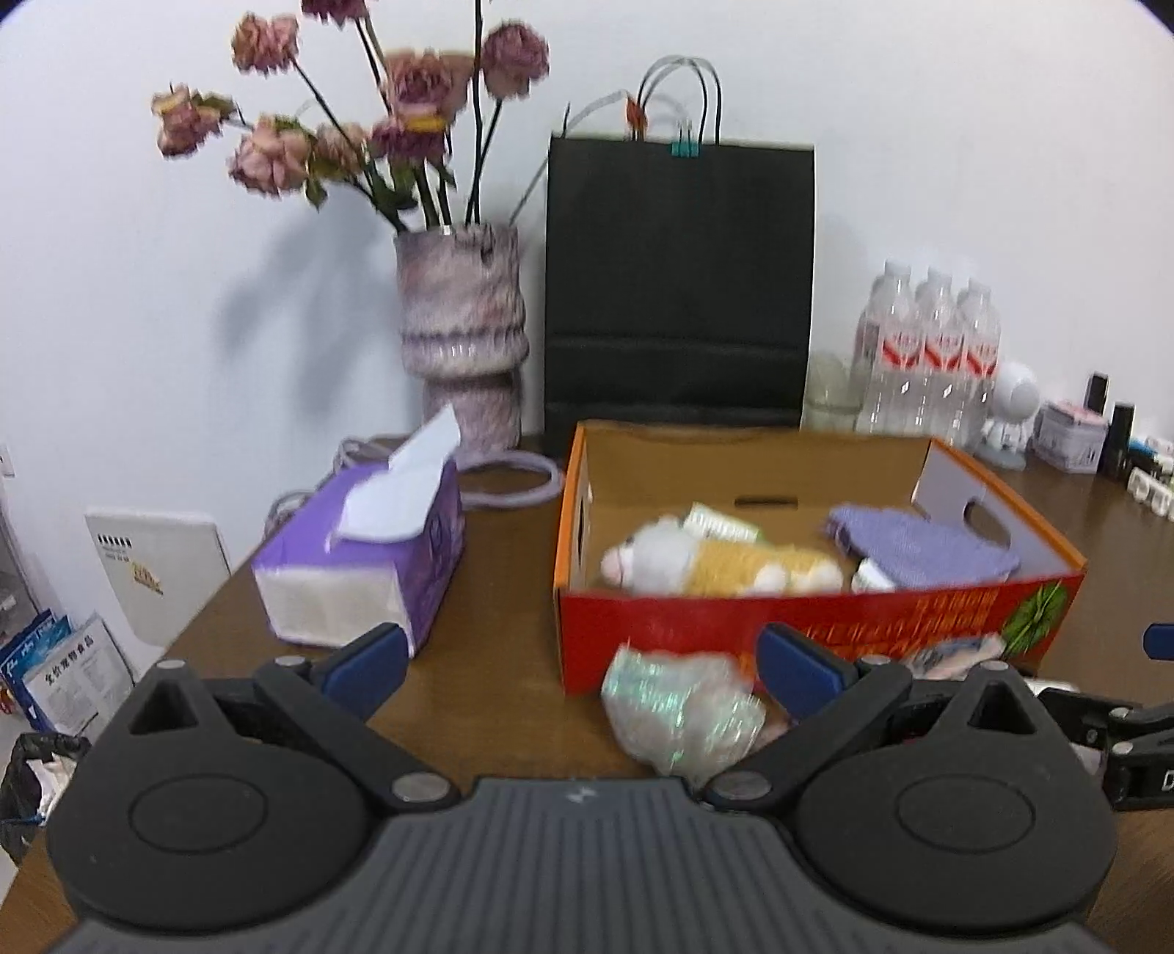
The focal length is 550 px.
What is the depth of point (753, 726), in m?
0.21
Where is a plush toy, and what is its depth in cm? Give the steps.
Location: (662, 558)
Endpoints: (604, 554), (834, 561)
Size in pixels = √((834 - 604)² + (561 - 554)²) = 230 px
True size ≈ 13.5 cm
Distance = focal length · true size / size in pixels = 550 · 13.5 / 230 = 32.3 cm
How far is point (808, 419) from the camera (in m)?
0.59
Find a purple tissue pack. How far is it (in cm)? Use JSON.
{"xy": [328, 588], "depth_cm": 27.9}
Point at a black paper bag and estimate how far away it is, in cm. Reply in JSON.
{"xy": [679, 263], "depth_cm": 47.4}
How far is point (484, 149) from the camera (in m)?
0.41
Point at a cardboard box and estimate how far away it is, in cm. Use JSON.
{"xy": [629, 475], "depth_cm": 46.2}
